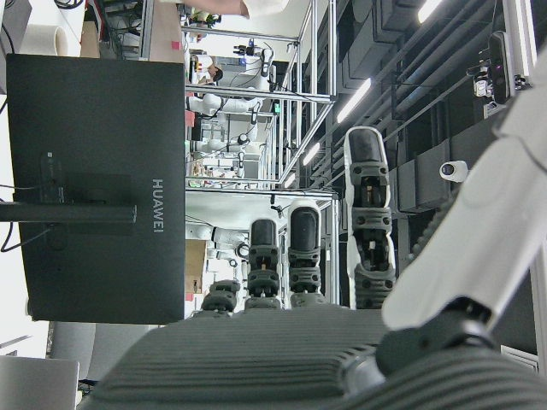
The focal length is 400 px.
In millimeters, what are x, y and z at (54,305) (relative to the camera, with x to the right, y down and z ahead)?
(-452, 200, 811)

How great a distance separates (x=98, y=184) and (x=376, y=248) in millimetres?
686

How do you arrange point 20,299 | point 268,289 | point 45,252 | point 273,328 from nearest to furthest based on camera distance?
1. point 273,328
2. point 268,289
3. point 45,252
4. point 20,299

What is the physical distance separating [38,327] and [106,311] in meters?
0.423

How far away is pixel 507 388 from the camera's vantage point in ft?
0.236

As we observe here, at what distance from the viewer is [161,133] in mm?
736

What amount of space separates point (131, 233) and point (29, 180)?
0.688 ft

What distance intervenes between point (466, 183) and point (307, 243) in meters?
0.137

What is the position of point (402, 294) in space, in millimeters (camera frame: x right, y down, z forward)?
(31, 21, 96)

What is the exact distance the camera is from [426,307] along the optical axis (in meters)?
0.090

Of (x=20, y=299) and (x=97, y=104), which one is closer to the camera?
(x=97, y=104)

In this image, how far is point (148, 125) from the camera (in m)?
0.731

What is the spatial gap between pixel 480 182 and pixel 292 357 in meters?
0.059

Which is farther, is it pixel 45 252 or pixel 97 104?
pixel 45 252

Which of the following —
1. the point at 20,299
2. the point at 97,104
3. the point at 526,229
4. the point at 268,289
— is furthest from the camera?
the point at 20,299

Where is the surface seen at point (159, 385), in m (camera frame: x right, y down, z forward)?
(-0.025, 0.038, 0.085)

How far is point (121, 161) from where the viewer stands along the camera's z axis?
743 mm

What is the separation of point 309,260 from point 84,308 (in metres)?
0.745

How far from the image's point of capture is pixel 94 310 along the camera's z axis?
2.681 feet

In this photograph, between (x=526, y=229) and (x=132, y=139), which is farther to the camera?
(x=132, y=139)

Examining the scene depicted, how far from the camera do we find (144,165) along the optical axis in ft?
2.452

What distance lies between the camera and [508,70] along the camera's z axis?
24.12 inches

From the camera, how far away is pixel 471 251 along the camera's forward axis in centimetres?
8.5
